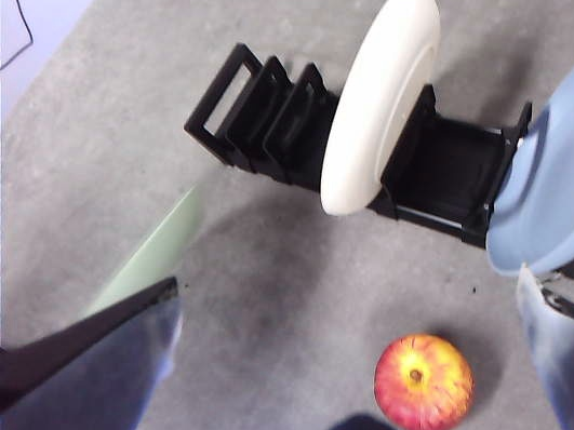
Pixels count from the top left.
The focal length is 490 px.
Would you be wrong to say the apple is in neither the centre nor the left of the picture?
No
Suppose another picture is butted against this photo's right edge. Is the apple nearer that shared border than the opposite edge?
Yes
